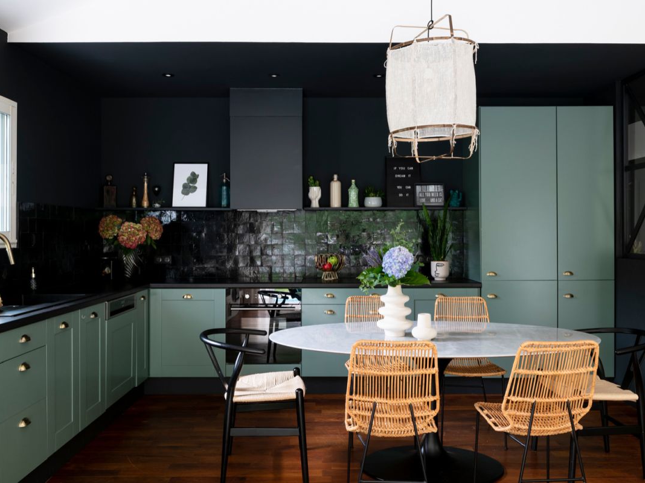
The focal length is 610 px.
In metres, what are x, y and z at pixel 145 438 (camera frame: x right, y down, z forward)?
(-1.15, 1.29, 3.98)

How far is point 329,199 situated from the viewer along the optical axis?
5699 mm

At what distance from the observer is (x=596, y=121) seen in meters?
5.08

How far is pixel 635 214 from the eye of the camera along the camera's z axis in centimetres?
503

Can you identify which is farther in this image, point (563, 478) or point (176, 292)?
point (176, 292)

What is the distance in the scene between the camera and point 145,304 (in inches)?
194

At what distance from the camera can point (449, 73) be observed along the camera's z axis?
8.88ft

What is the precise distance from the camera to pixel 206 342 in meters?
3.18

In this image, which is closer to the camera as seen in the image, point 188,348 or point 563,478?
point 563,478

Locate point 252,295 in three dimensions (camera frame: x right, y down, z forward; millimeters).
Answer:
(-577, 450, 5054)

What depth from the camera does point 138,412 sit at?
15.0 ft

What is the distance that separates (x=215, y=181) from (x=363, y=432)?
349 centimetres

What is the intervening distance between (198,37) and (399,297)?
7.29 feet

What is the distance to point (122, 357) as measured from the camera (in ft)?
14.5

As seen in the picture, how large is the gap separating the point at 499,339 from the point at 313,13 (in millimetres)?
2432

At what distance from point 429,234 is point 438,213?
30cm

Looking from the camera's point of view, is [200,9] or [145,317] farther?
[145,317]

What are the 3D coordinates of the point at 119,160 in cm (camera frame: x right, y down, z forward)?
(-189, -76, 570)

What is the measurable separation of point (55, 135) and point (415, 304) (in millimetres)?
3141

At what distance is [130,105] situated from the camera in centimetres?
570

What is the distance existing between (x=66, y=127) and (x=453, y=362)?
137 inches

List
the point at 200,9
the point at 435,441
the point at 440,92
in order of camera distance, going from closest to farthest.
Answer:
1. the point at 440,92
2. the point at 435,441
3. the point at 200,9

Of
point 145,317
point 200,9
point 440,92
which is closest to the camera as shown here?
point 440,92
